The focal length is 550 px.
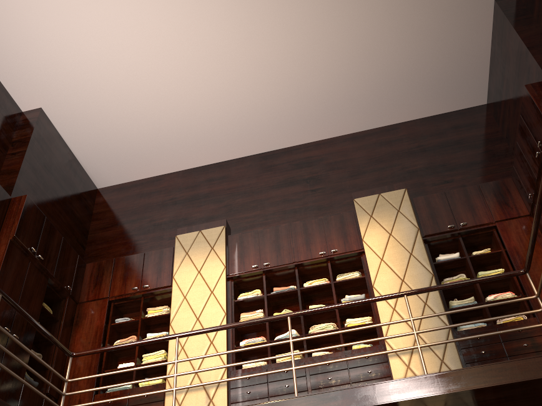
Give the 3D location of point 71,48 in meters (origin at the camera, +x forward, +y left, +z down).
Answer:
(6.30, 2.23, -1.73)

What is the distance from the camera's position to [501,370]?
3.86 metres

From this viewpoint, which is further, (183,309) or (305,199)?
(305,199)

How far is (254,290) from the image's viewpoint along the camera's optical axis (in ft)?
20.2

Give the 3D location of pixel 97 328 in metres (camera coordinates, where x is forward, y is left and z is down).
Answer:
(5.91, 1.85, 1.34)

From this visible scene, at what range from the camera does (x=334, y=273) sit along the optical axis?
237 inches

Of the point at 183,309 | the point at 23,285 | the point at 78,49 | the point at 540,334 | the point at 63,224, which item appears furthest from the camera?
the point at 63,224

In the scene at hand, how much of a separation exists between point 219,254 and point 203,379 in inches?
57.2

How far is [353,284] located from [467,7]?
336 centimetres

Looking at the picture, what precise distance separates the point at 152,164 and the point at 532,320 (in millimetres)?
5097

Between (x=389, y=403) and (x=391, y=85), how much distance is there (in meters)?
4.25

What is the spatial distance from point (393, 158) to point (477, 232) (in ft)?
5.51

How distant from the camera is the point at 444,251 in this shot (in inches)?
231

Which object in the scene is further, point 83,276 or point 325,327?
point 83,276

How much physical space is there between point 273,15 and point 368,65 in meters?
1.34

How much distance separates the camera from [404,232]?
226 inches

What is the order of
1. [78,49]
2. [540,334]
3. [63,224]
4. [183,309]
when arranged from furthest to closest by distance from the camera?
[63,224], [78,49], [183,309], [540,334]

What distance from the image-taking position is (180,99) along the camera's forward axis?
690 cm

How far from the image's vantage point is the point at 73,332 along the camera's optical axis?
596 cm

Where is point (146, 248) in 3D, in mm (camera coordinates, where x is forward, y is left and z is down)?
(6957, 1556, 571)

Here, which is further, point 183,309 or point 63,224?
point 63,224

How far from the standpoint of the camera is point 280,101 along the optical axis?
276 inches

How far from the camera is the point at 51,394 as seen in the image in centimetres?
536
